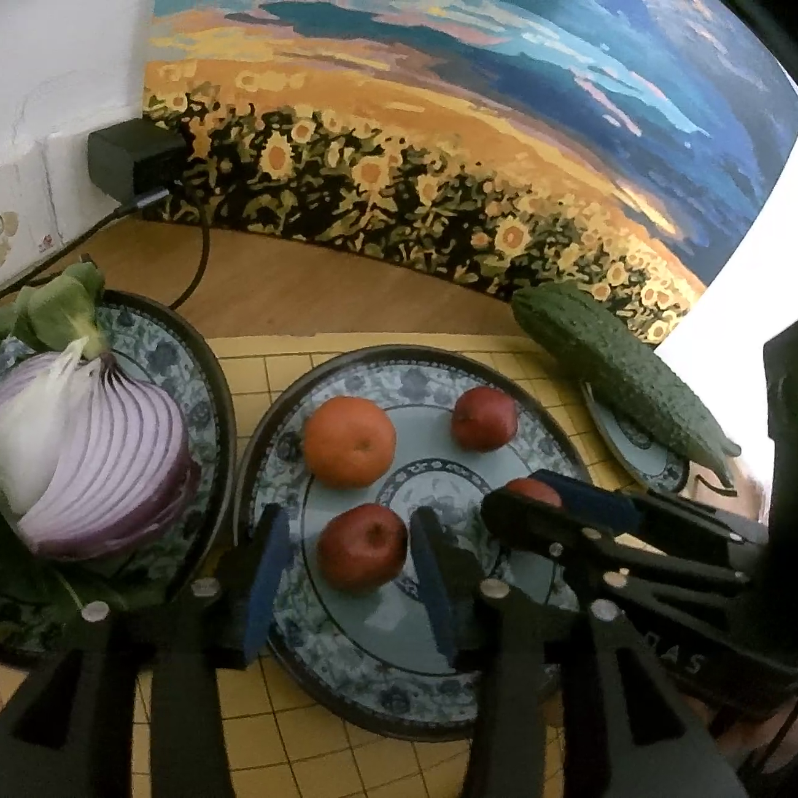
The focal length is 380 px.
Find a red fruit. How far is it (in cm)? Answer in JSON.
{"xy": [485, 414], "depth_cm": 15.7}
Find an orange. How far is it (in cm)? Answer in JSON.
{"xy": [349, 436], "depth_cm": 13.0}
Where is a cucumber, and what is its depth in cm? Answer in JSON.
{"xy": [581, 333], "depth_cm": 18.8}
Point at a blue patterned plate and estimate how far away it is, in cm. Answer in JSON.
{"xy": [366, 658], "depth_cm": 11.5}
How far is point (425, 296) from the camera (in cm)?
25.3
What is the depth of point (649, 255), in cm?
21.0
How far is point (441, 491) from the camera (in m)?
0.161
